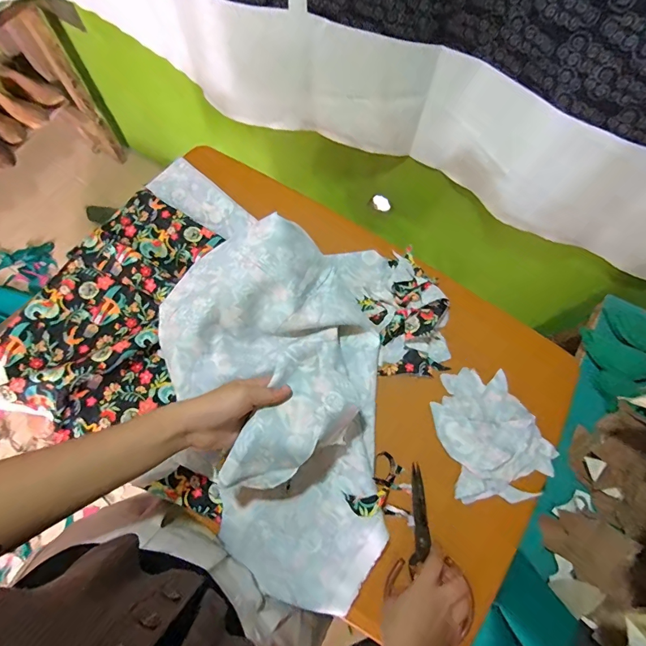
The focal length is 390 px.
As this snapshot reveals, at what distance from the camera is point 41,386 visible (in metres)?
0.491

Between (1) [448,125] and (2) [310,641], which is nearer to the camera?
(2) [310,641]

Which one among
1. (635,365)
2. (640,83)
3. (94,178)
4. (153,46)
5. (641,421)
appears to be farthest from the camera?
(94,178)

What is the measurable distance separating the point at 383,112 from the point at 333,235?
27.7 centimetres

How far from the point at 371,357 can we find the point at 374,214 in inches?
22.35

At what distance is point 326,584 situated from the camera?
18.34 inches

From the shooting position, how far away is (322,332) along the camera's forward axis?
1.788 ft

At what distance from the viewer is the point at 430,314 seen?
57.7cm

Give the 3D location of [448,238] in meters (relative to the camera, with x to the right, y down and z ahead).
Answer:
(0.310, -0.209, 0.957)

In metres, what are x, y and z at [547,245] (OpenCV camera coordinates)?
(0.506, -0.174, 0.870)

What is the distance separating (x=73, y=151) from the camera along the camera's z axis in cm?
145.2

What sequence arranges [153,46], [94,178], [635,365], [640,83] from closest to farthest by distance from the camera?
[640,83] < [635,365] < [153,46] < [94,178]

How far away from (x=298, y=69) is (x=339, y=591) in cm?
81.3

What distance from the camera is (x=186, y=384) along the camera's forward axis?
50.5 cm

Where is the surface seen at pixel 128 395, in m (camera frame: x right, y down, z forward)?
(-0.267, 0.100, 0.532)

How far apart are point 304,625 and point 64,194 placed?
1.597 m

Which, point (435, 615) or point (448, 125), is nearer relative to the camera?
point (435, 615)

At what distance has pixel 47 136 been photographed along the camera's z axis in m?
1.401

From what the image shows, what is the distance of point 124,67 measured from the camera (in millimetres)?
1147

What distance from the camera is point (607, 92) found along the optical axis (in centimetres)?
49.9

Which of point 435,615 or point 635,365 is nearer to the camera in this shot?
point 435,615

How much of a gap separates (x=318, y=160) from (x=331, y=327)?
632 millimetres

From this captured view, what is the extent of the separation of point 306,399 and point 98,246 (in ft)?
1.331
